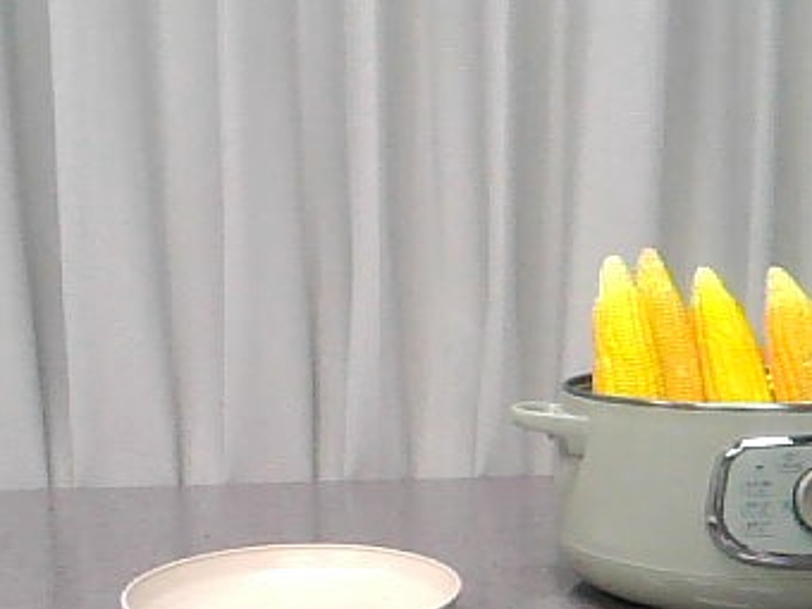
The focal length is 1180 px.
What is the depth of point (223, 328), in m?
1.13
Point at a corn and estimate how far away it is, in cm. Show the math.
Pixel: (715, 333)
Edge pixels: (698, 343), (754, 330)
Size in pixels = √((754 − 698)² + (343 − 330)²) = 57 px
Actual size ≈ 4.0 cm
Depth = focal length × actual size ÷ size in pixels = 1180 × 4.0 ÷ 57 = 82.8 cm
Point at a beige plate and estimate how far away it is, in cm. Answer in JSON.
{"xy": [292, 607], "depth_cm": 72.5}
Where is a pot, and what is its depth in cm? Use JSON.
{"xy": [751, 502], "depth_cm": 66.1}
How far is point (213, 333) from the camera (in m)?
1.14
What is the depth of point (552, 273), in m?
1.17
